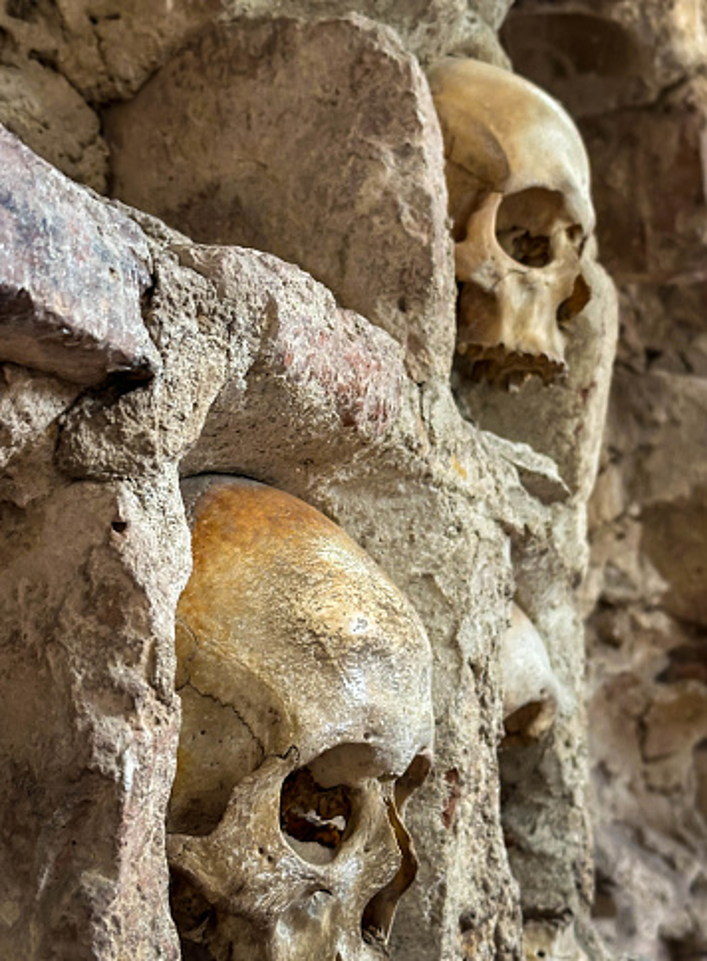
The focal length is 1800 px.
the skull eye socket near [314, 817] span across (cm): 4
